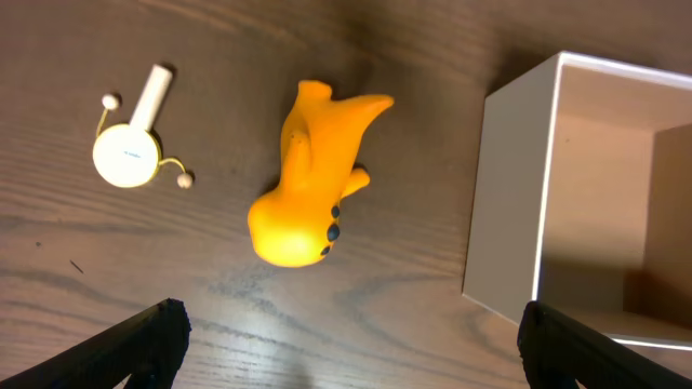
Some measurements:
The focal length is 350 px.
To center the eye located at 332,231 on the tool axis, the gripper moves 1.1 cm to the left and 6.2 cm down.
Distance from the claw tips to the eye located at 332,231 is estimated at 15.7 cm.
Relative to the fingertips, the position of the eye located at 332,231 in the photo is higher.
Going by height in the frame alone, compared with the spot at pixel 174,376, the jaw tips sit higher.
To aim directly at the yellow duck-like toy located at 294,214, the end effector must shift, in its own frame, down.
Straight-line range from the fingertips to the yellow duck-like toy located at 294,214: 15.5 cm.
